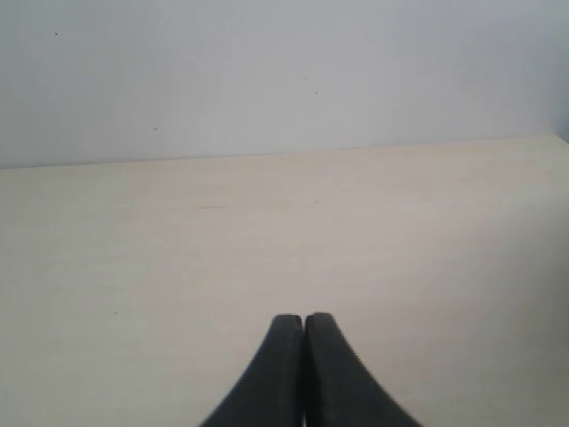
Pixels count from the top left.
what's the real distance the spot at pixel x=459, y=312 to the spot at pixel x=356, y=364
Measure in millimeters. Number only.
350
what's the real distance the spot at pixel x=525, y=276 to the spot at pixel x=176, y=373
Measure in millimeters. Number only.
303
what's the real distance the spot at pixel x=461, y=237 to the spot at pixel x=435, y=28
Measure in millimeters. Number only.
277
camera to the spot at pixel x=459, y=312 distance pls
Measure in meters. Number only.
0.415
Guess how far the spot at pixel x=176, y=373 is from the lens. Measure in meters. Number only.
0.369
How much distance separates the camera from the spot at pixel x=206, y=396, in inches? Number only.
13.8
